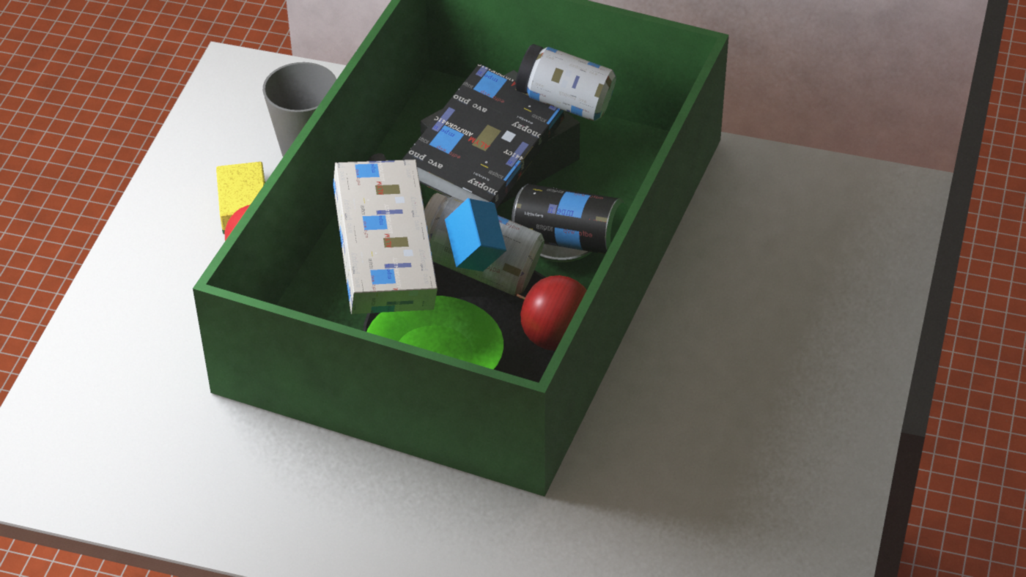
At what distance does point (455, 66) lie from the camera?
9.060ft

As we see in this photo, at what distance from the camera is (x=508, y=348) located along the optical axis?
244.4cm

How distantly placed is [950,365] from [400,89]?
1.164 m

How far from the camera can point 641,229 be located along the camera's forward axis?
7.882ft

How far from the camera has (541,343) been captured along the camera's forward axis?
2.359m

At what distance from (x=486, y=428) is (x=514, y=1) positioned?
2.058 feet

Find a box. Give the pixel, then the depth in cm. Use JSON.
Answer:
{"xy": [384, 236], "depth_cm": 234.6}

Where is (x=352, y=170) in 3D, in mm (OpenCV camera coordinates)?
(-177, -130, 2396)

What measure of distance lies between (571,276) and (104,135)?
153.6cm

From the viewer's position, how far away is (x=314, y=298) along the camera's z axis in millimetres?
2507

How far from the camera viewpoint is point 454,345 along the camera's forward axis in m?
2.388

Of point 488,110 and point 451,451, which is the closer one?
point 451,451

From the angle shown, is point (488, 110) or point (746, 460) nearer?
point (746, 460)

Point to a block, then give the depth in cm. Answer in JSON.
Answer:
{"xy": [475, 235], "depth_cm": 233.7}

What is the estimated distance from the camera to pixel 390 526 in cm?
228.6

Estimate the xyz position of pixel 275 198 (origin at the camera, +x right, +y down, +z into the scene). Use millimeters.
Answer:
(-264, -101, 2413)

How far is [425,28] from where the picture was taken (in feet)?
8.946

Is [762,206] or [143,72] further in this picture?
[143,72]

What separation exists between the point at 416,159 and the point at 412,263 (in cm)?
22.7
